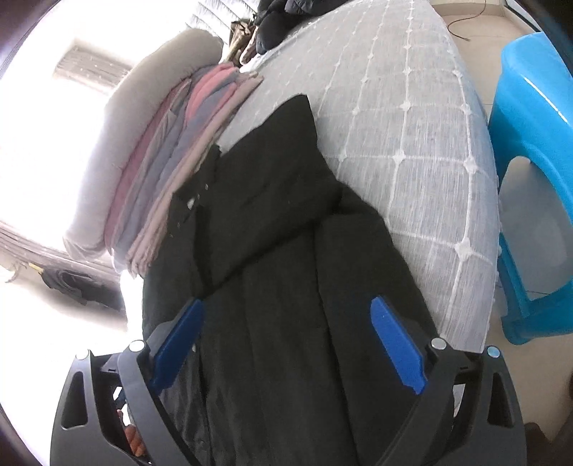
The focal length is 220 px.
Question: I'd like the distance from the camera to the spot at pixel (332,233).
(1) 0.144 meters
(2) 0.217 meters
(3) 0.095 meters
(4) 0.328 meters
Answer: 2

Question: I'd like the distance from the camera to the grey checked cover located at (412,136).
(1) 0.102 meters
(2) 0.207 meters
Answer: 2

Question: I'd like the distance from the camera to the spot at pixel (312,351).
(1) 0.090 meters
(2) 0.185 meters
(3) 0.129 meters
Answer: 2

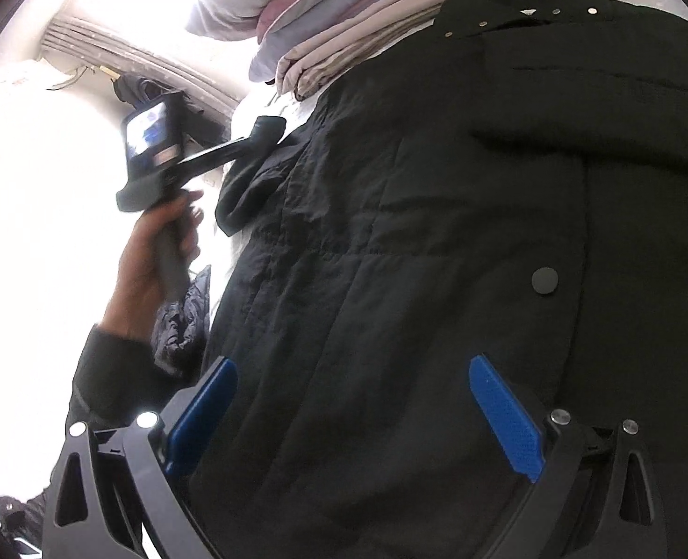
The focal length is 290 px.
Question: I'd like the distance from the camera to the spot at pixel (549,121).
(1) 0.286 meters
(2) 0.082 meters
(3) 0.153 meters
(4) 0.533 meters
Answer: 3

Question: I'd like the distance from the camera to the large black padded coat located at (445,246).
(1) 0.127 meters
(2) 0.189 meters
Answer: 2

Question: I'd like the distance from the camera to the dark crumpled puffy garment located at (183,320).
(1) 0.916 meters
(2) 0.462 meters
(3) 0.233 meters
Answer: 2

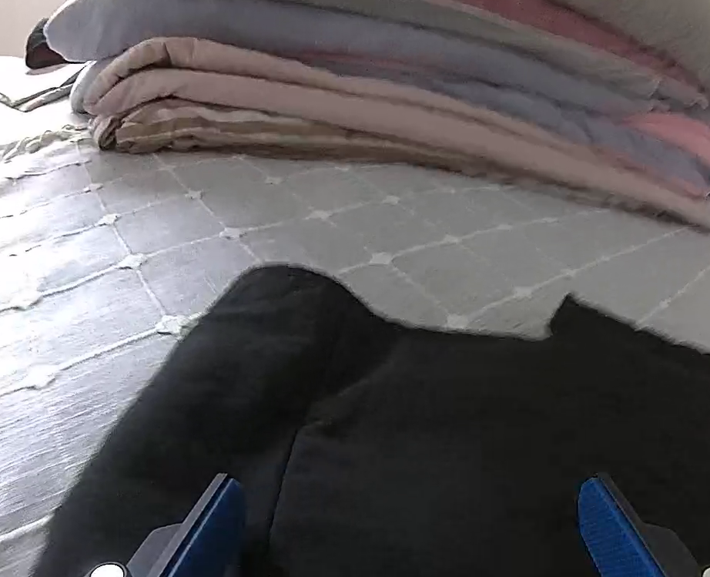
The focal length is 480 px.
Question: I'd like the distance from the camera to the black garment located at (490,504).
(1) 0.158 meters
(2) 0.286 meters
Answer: 1

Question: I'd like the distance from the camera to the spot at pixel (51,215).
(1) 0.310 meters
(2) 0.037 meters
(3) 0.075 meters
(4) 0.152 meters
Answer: 1

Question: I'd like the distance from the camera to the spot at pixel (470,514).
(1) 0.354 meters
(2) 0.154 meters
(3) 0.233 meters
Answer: 2

